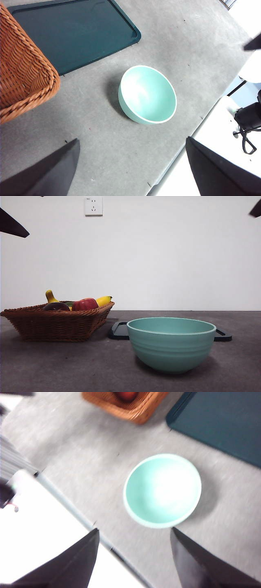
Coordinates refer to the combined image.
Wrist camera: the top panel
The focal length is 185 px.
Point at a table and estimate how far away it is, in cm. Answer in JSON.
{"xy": [195, 48], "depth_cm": 58.5}
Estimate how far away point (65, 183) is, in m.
0.101
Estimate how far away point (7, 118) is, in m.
0.221
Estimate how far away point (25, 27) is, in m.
0.345
